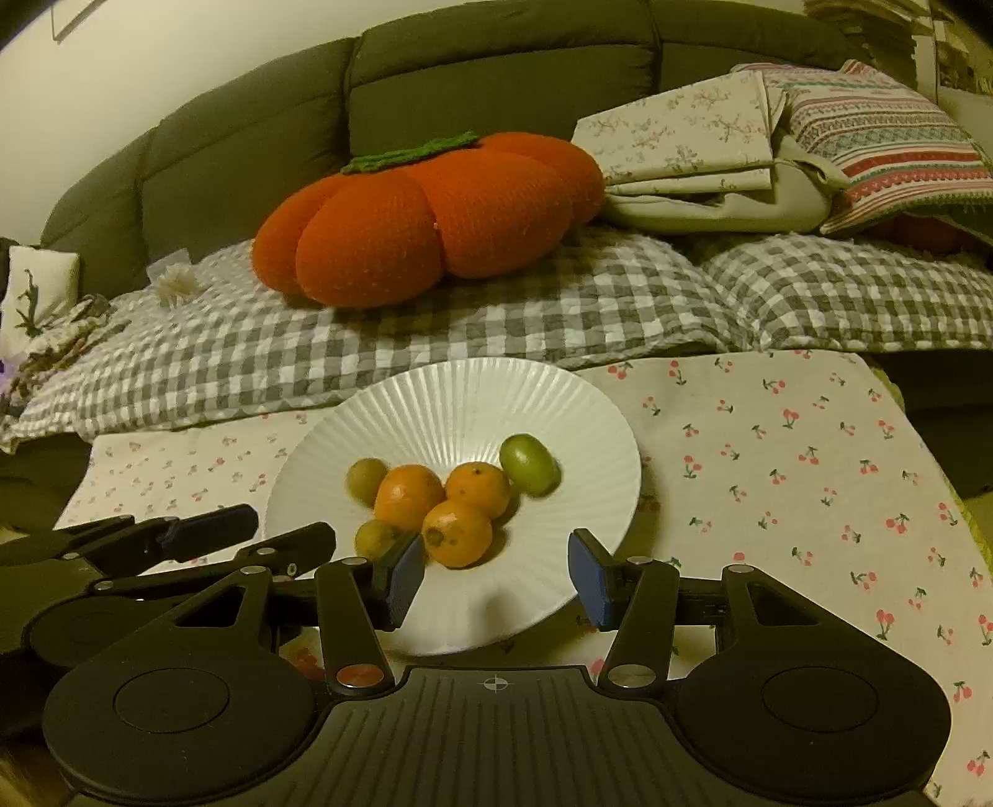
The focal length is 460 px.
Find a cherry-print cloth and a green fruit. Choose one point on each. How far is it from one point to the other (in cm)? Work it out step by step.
Cherry-print cloth: at (776, 466), depth ≈ 24.9 cm
Green fruit: at (528, 463), depth ≈ 25.2 cm
Gap in the image plane ≈ 15.6 cm
Depth gap = 25.2 − 24.9 = 0.3 cm
Distance = √(gap in the image plane² + depth gap²) = √(15.6² + 0.3²) = 15.6 cm
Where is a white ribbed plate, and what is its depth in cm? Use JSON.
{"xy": [460, 398], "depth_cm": 31.2}
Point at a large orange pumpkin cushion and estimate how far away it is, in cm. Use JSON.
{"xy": [429, 224], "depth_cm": 32.2}
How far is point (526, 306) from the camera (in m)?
0.36
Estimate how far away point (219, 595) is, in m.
0.07
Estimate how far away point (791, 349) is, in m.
0.30
